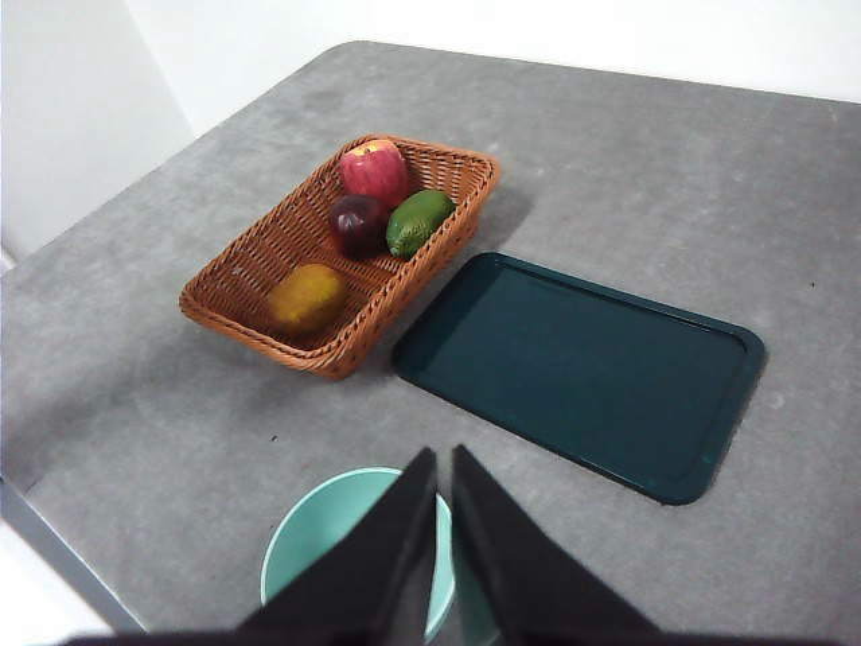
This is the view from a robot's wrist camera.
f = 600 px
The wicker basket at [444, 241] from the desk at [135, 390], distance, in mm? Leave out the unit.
317
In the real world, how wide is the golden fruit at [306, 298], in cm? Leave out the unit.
7.3
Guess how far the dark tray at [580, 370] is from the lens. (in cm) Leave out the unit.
48.0
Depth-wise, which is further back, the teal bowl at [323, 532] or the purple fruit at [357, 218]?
purple fruit
